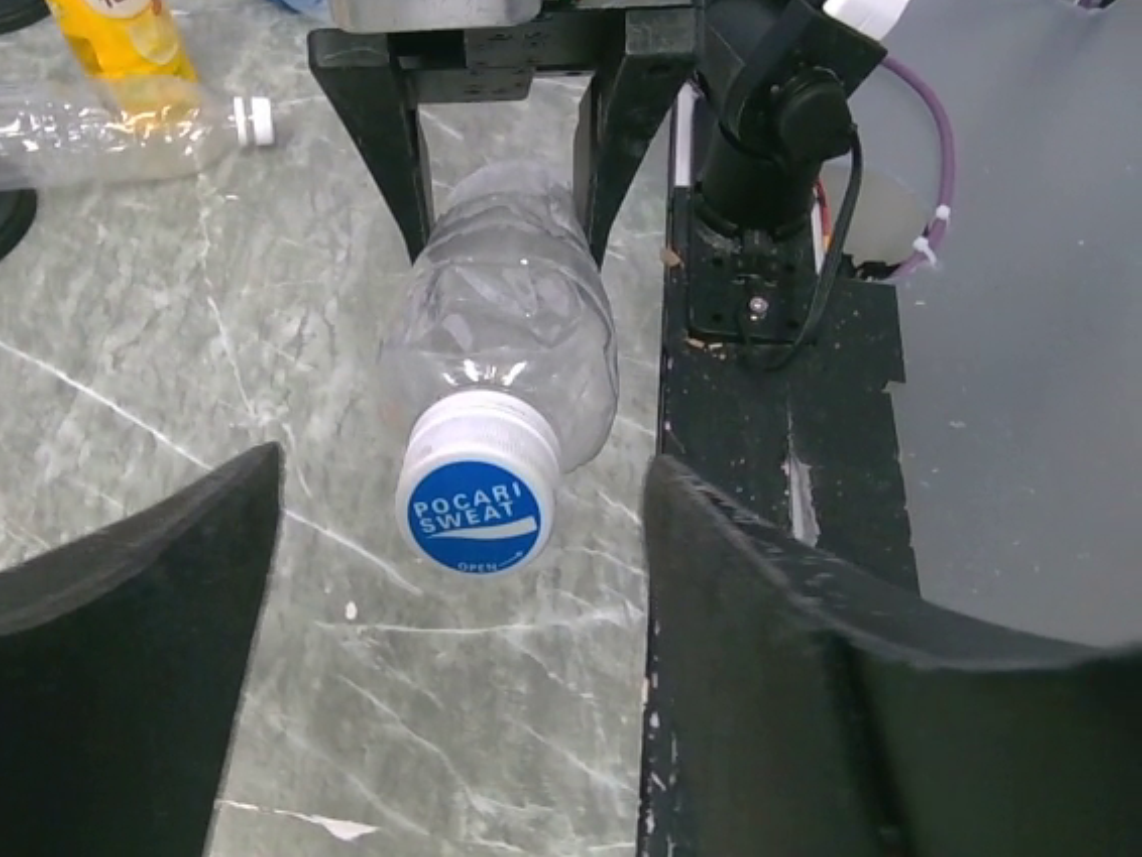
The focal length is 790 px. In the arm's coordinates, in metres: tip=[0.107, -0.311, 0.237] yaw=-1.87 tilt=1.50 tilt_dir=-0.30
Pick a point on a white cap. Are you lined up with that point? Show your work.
White cap: at (481, 474)
Going straight down, the gripper lands at: (462, 471)
Gap right in the picture: about 0.004 m
Gap up in the picture: about -0.005 m
Picture right, in the arm's axes = (cos(yaw), sin(yaw)) = (cos(-1.87), sin(-1.87)) = (-0.295, -0.956)
Picture up, in the arm's axes = (-sin(yaw), cos(yaw)) = (0.956, -0.295)
Move = gap right * picture right + gap up * picture up = 0.004 * (-0.295, -0.956) + (-0.005) * (0.956, -0.295) = (-0.006, -0.002) m
Target = tip + move = (0.107, -0.311) + (-0.006, -0.002) = (0.101, -0.313) m
Distance to move = sqrt((-0.006)^2 + (-0.002)^2) = 0.006 m
Lined up (within 0.02 m)? 0.006 < 0.02, so yes
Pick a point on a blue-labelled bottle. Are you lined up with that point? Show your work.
Blue-labelled bottle: at (499, 351)
Going straight down, the gripper lands at: (462, 471)
Gap right in the picture: about 0.006 m
Gap up in the picture: about 0.030 m
Picture right, in the arm's axes = (cos(yaw), sin(yaw)) = (cos(-1.87), sin(-1.87)) = (-0.295, -0.956)
Picture up, in the arm's axes = (-sin(yaw), cos(yaw)) = (0.956, -0.295)
Move = gap right * picture right + gap up * picture up = 0.006 * (-0.295, -0.956) + 0.030 * (0.956, -0.295) = (0.027, -0.015) m
Target = tip + move = (0.107, -0.311) + (0.027, -0.015) = (0.134, -0.326) m
Distance to move = sqrt(0.027^2 + (-0.015)^2) = 0.031 m
Lined up (within 0.02 m)? 0.031 >= 0.02, so no
